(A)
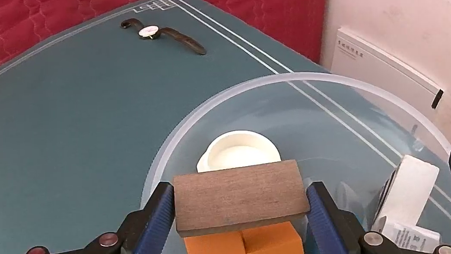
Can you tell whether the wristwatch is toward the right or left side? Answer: Left
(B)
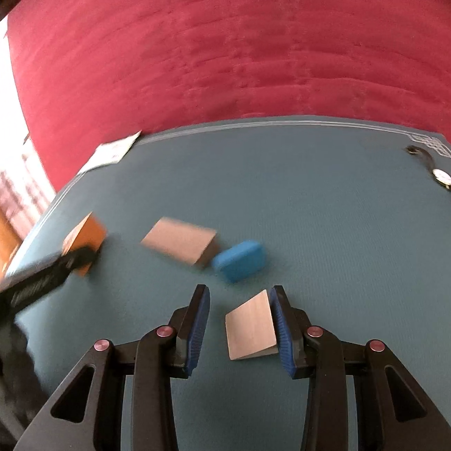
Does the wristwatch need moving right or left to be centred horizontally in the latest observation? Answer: Left
